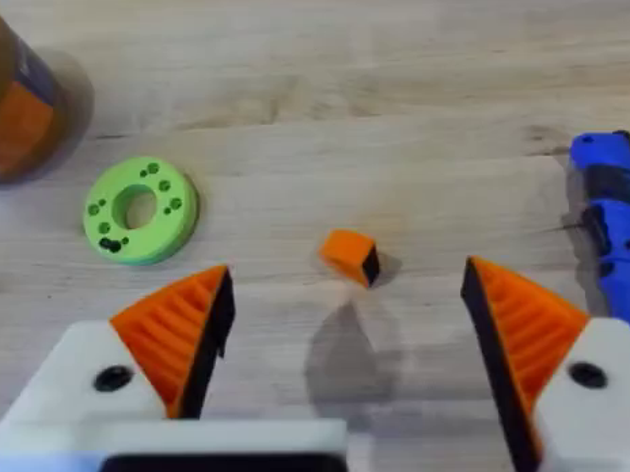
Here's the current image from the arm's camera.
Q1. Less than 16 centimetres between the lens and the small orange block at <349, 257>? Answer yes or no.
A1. No.

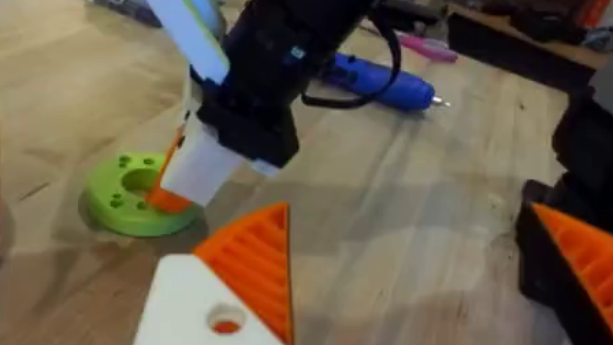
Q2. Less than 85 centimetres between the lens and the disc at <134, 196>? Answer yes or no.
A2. Yes.

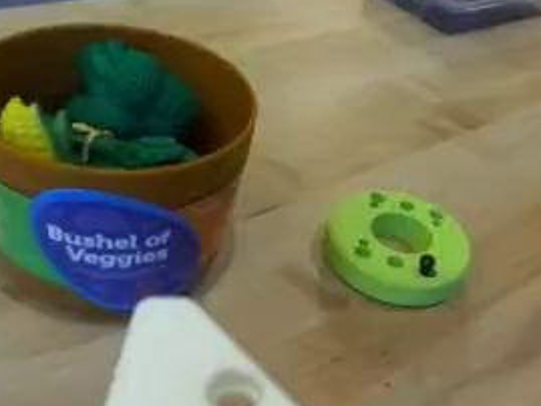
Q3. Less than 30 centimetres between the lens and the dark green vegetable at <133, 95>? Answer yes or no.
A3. No.

